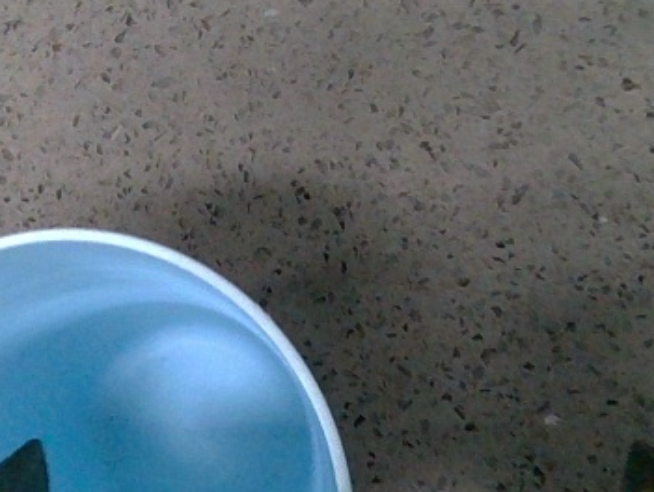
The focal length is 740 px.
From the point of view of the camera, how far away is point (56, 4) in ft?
0.613

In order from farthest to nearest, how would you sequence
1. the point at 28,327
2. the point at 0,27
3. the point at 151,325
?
the point at 0,27
the point at 151,325
the point at 28,327

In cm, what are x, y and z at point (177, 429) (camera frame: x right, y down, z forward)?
(-3.5, 4.3, 17.0)

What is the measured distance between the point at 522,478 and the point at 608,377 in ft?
0.096

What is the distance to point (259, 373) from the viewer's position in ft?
0.557

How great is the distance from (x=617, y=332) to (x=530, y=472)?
0.037 m

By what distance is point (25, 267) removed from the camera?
0.102 meters

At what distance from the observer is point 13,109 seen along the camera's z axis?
0.601 ft

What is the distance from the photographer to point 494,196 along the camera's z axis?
0.576 feet

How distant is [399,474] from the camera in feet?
0.551

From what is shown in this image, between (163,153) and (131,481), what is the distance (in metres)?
0.079

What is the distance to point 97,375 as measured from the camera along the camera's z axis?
16.7 centimetres

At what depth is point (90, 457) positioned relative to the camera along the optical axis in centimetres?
16.6

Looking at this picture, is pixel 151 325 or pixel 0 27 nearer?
pixel 151 325

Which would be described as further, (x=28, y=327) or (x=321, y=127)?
(x=321, y=127)

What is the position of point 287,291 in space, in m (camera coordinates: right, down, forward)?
(-0.009, 0.011, 0.174)

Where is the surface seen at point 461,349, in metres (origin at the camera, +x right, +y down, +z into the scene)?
(0.030, 0.024, 0.171)

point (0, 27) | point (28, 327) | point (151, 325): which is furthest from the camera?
point (0, 27)

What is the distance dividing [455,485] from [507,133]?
3.21 inches

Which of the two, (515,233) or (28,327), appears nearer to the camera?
(28,327)

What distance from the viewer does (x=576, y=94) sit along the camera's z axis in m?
0.178

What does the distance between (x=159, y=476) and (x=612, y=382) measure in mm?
105

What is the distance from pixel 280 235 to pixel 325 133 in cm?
2.7
